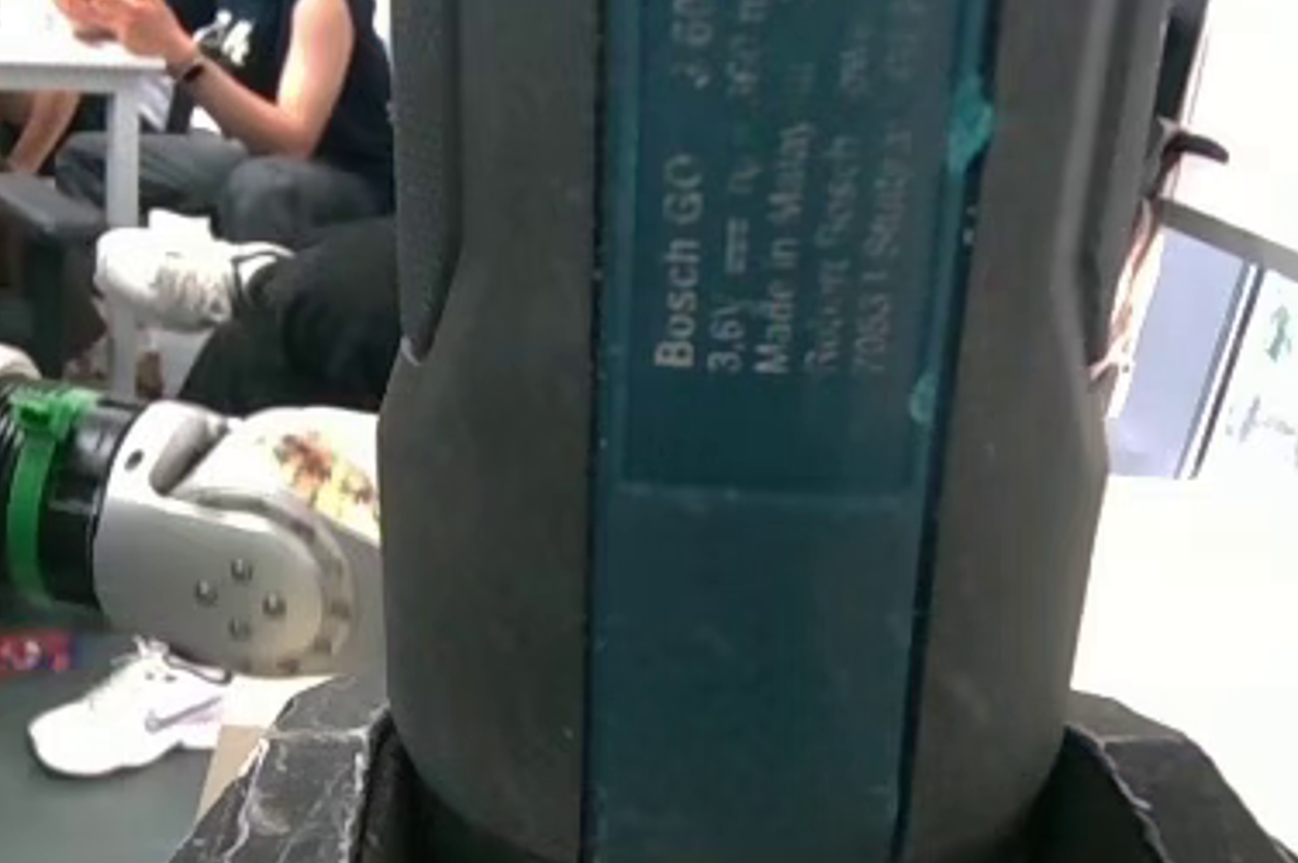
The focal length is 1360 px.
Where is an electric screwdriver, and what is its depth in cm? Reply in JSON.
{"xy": [781, 22], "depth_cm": 5.6}
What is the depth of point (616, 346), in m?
0.06
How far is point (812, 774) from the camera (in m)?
0.07
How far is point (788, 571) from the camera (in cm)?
6.2
